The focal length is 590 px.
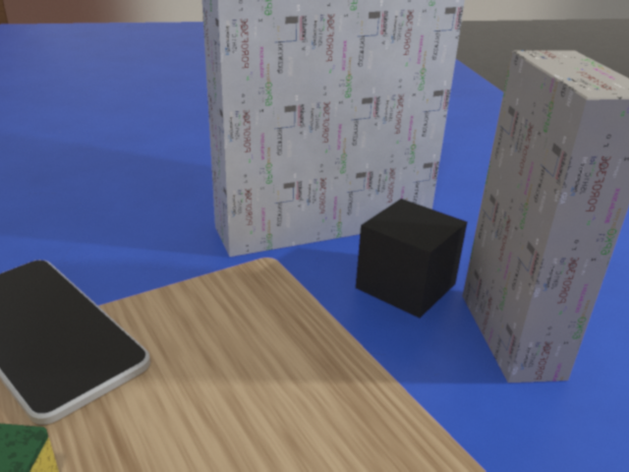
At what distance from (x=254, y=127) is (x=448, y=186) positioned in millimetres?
257

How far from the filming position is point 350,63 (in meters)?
0.442

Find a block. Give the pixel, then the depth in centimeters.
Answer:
(410, 256), 41.1 centimeters

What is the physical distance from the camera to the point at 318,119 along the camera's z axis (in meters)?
0.455

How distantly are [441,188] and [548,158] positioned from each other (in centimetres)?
29.3

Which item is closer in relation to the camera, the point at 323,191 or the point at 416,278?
the point at 416,278

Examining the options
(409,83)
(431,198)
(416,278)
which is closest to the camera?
(416,278)

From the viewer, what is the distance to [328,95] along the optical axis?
0.448 meters

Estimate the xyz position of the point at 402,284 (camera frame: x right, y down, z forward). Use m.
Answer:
(0.062, 0.035, 0.426)

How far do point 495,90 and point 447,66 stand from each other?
46.8cm

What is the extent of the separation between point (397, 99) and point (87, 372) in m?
0.302

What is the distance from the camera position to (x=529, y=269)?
34.4 cm

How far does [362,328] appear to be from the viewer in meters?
0.416

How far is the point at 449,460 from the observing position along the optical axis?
323mm

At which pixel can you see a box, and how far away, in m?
[554, 206], 0.314 m

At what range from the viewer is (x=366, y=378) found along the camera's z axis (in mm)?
374

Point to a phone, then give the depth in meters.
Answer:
(46, 339), 0.379 meters

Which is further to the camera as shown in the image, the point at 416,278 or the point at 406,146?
the point at 406,146

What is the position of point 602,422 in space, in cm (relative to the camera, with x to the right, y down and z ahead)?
(16.7, 10.8, 35.3)

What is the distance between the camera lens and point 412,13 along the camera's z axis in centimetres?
44.1
